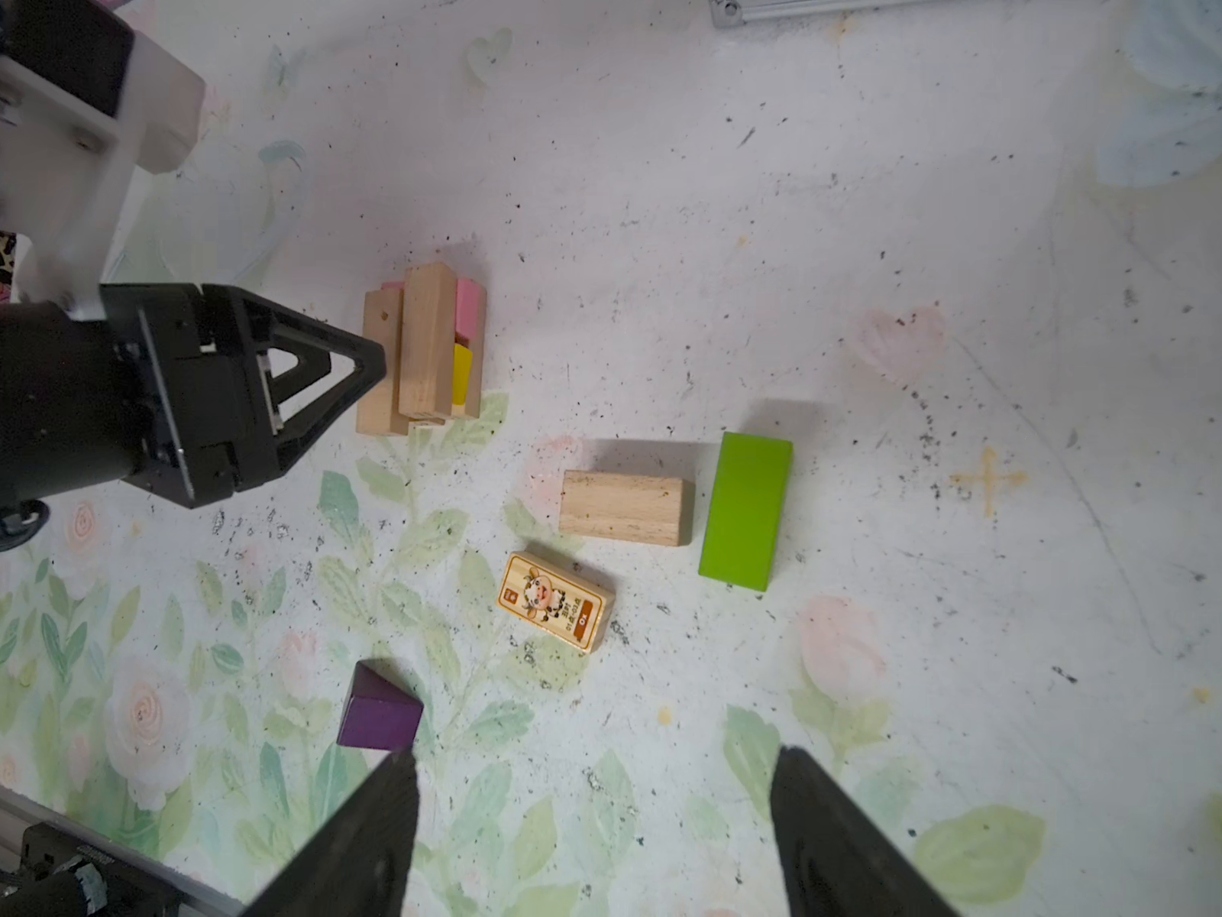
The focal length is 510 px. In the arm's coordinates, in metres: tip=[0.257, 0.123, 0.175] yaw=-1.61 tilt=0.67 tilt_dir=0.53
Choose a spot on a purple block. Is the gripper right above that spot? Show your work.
Purple block: at (383, 711)
Going straight down, the gripper lands at: (725, 626)
Error right in the image ≈ -0.194 m
Error up in the image ≈ -0.054 m
Image right, in the arm's axes = (cos(yaw), sin(yaw)) = (cos(-1.61), sin(-1.61)) = (-0.039, -0.999)
Image up, in the arm's axes = (-sin(yaw), cos(yaw)) = (0.999, -0.039)
Move = error right × image right + error up × image up = -0.194 × (-0.039, -0.999) + (-0.054) × (0.999, -0.039) = (-0.046, 0.196) m
Target = tip + move = (0.257, 0.123) + (-0.046, 0.196) = (0.211, 0.319) m
Length of the move = √((-0.046)² + 0.196²) = 0.201 m
Lined up (within 0.02 m)? 0.201 ≥ 0.02, so no
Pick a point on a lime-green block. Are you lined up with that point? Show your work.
Lime-green block: at (754, 463)
Going straight down, the gripper lands at: (725, 626)
Error right in the image ≈ 0.018 m
Error up in the image ≈ 0.069 m
Image right, in the arm's axes = (cos(yaw), sin(yaw)) = (cos(-1.61), sin(-1.61)) = (-0.039, -0.999)
Image up, in the arm's axes = (-sin(yaw), cos(yaw)) = (0.999, -0.039)
Move = error right × image right + error up × image up = 0.018 × (-0.039, -0.999) + 0.069 × (0.999, -0.039) = (0.068, -0.021) m
Target = tip + move = (0.257, 0.123) + (0.068, -0.021) = (0.325, 0.102) m
Length of the move = √(0.068² + (-0.021)²) = 0.071 m
Lined up (within 0.02 m)? 0.071 ≥ 0.02, so no
